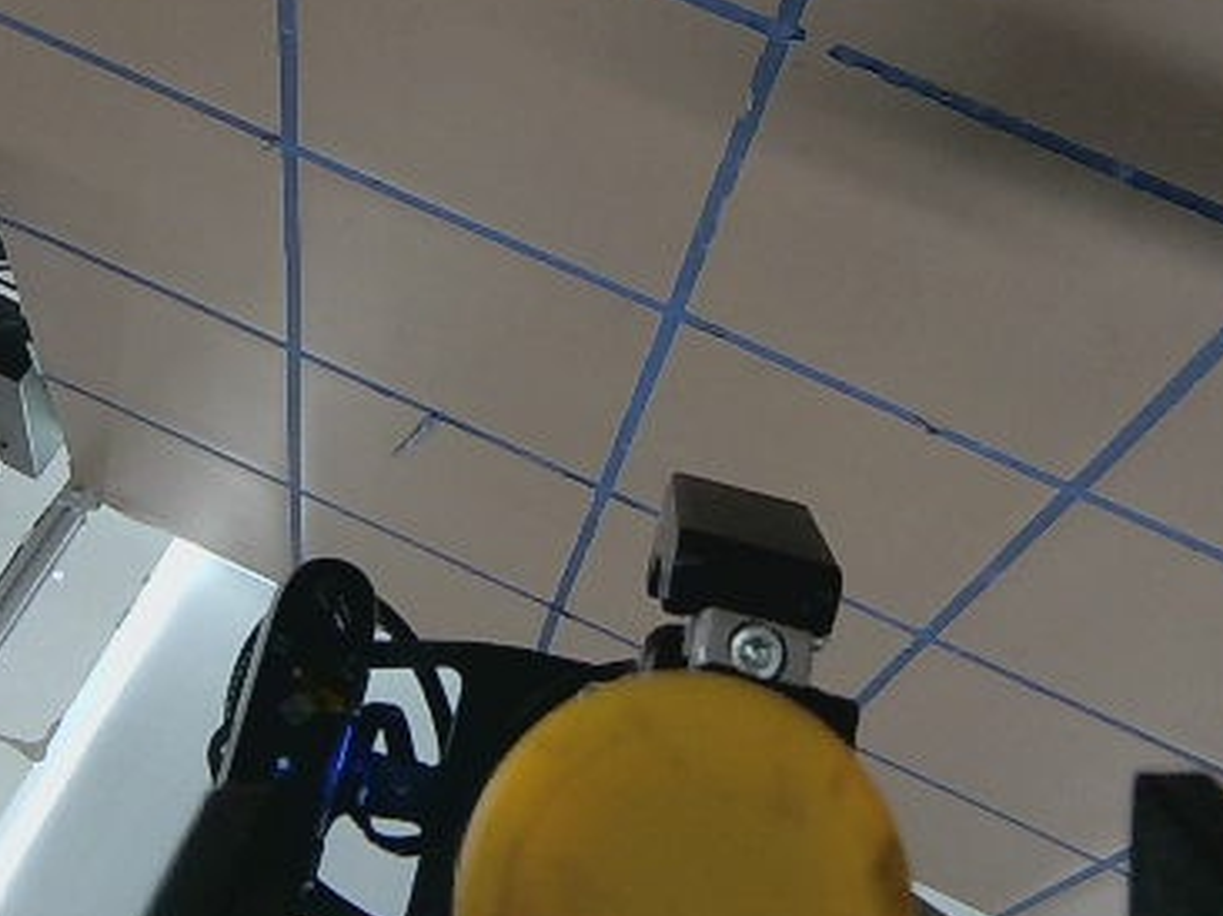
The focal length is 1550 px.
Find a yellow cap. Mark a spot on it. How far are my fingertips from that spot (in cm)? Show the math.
Where the fingertips would meet: pixel (699, 830), depth ≈ 16.0 cm
Yellow cap: pixel (686, 887), depth ≈ 15.5 cm
Forward = object depth − fingertip depth = 15.5 − 16.0 = -0.5 cm
Right of the fingertips ≈ -0.2 cm
Down from the fingertips ≈ 0.4 cm
Straight-line distance = √(forward² + right² + down²) = √((-0.5)² + (-0.2)² + 0.4²) = 0.7 cm
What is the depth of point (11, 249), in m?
1.143
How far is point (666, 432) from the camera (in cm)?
97.6
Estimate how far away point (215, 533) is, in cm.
144.6
